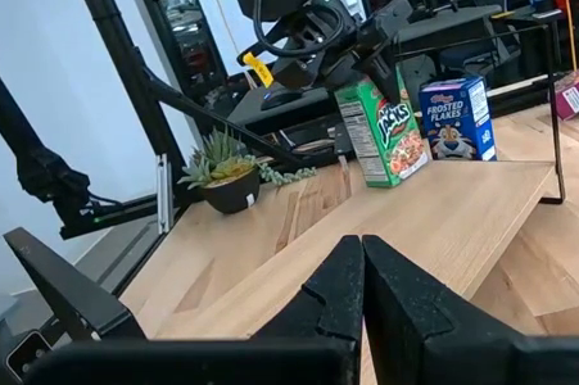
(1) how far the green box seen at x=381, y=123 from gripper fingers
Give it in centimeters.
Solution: ~37.1 cm
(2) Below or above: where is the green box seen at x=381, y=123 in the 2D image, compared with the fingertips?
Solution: above
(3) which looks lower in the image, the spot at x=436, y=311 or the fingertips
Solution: the spot at x=436, y=311
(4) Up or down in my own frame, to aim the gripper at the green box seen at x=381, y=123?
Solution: down
